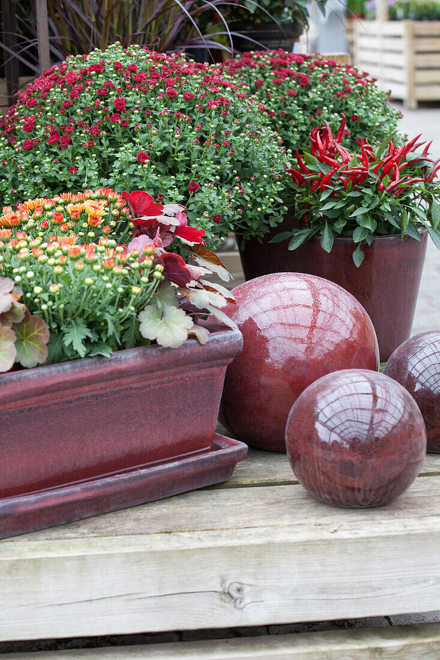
Operator: Which is closer to the camera if you compare the dark red heuchera leaf at 142,204 and the green leaf at 31,341?
Robot: The green leaf.
Operator: Find the depth of the large red glass sphere at 289,349.
Robot: 1.50 m.
Operator: distance camera the point at 150,104
Robot: 1.79 m.
Operator: Give me the depth of the point at 374,499.
Robot: 1.34 m.
Operator: how far the dark red heuchera leaf at 142,204 from the large red glass sphere at 289,349
Robot: 0.30 m.
Operator: Estimate the distance between the camera and the point at 277,359.
Robot: 1.50 m.
Operator: What's the depth of the point at 209,390 in this frame?
Robot: 1.41 m.
